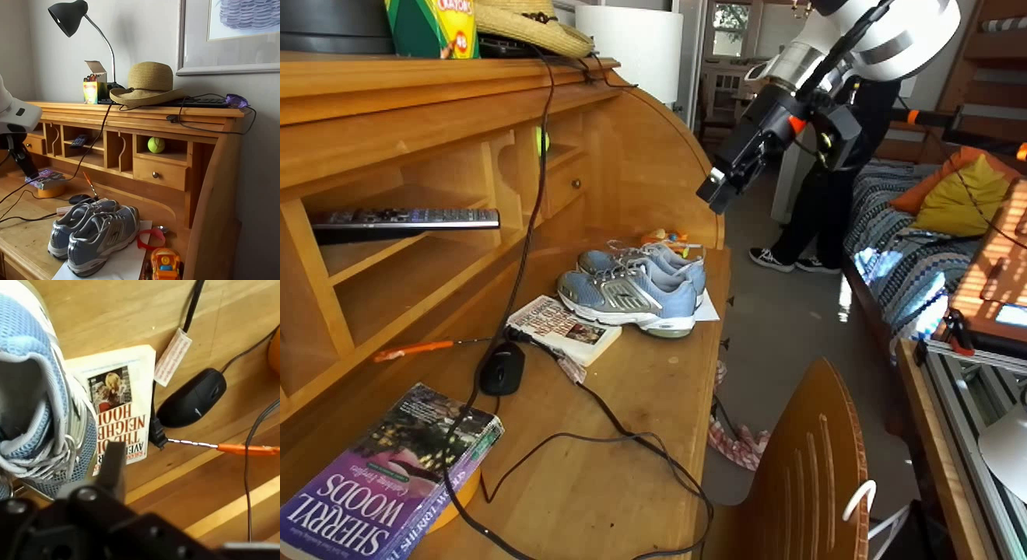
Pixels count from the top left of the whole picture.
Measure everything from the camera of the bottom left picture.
Question: Estimate the distance from the camera to the orange-handled screwdriver @ [251, 449]. Give it in cm. Return JSON.
Answer: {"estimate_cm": 57.4}

Question: Can you tell how far the spot at pixel [12, 468] is from the camera in cm? Return JSON.
Answer: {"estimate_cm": 32.2}

Question: What distance is there between the spot at pixel [86, 443] and the orange-handled screwdriver @ [251, 449] in cm? Return JSON.
Answer: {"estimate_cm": 27.6}

Question: please estimate depth for the spot at pixel [244, 482]
Give it in cm. Return JSON.
Answer: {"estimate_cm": 65.4}

Question: What is the depth value of the black mouse @ [192, 399] in cm? Return JSON.
Answer: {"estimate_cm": 51.6}

Question: Please tell me the depth of the spot at pixel [120, 433] as seen from the camera. Give it in cm. Return JSON.
Answer: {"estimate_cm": 50.0}

